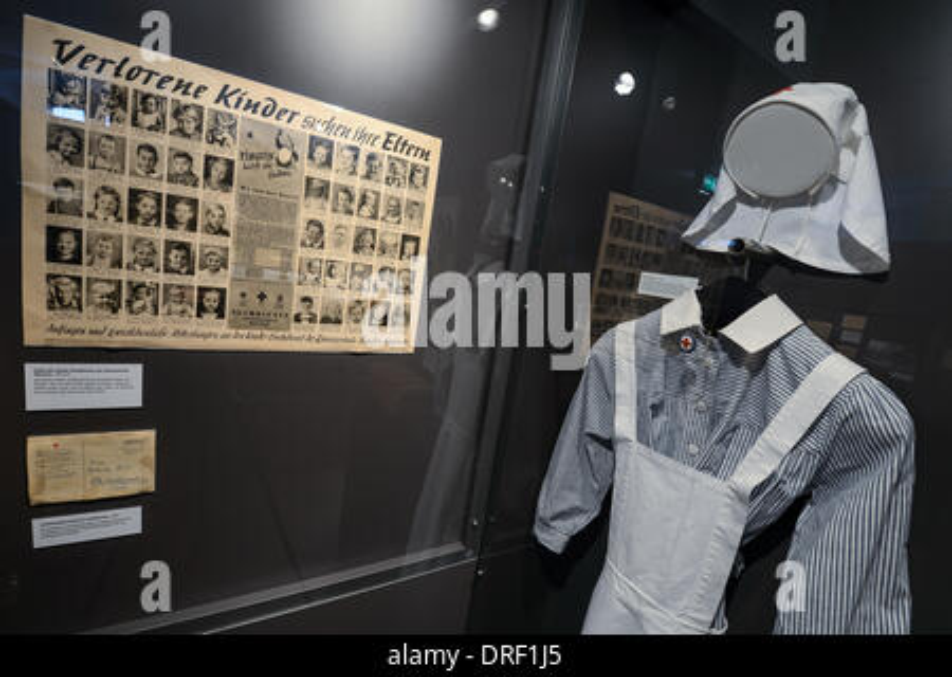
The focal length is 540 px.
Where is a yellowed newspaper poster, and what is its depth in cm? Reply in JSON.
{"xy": [212, 208], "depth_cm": 79.1}
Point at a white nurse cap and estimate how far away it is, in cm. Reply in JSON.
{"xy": [815, 191], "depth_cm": 77.2}
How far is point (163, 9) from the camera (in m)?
0.72
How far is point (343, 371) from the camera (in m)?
0.95
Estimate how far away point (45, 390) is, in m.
0.73
